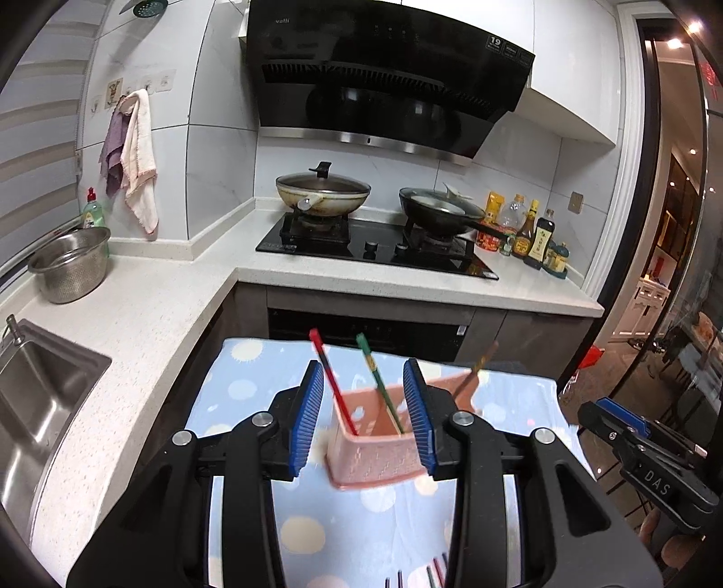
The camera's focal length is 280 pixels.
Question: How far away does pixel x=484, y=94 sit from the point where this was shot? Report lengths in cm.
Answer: 67.0 cm

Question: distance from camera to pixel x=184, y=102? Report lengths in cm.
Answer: 43.9 cm

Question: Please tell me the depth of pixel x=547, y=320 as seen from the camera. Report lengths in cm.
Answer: 81.9 cm

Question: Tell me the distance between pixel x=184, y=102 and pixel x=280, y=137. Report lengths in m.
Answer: 0.607 m

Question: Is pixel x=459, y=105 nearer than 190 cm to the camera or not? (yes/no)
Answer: yes

